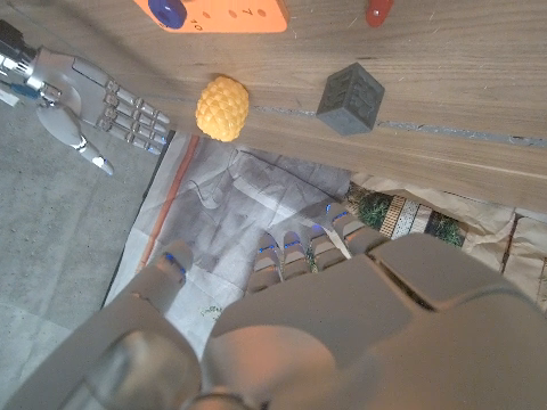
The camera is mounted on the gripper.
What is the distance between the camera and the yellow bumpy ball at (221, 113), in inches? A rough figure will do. 16 in
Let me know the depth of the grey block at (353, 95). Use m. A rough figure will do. 0.29 m
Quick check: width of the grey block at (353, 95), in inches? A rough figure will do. 3 in
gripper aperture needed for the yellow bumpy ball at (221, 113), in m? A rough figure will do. 0.08 m
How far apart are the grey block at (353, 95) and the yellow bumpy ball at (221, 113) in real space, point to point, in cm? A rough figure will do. 22 cm
